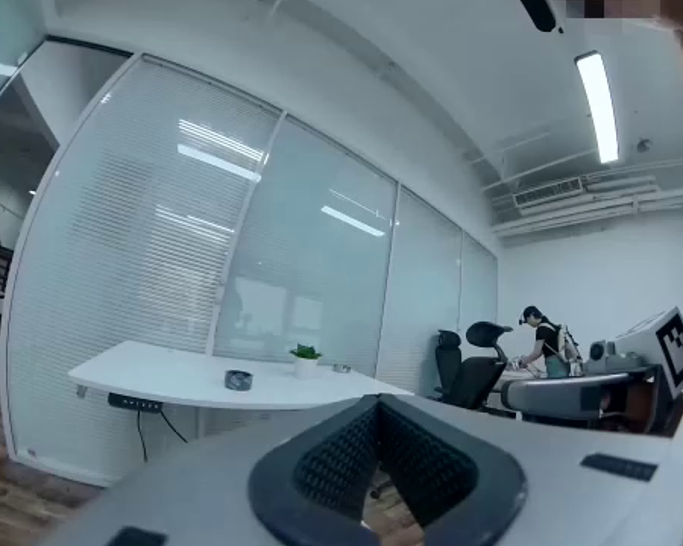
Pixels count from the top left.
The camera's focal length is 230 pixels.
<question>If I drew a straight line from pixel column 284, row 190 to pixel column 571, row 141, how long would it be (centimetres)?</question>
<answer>312.2</answer>
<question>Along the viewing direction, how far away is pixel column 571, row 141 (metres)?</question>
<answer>1.624</answer>
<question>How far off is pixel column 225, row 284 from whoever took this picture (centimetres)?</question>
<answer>112.1</answer>
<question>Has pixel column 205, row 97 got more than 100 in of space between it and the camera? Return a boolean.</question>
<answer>False</answer>
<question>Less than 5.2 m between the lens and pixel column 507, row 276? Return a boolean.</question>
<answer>True</answer>
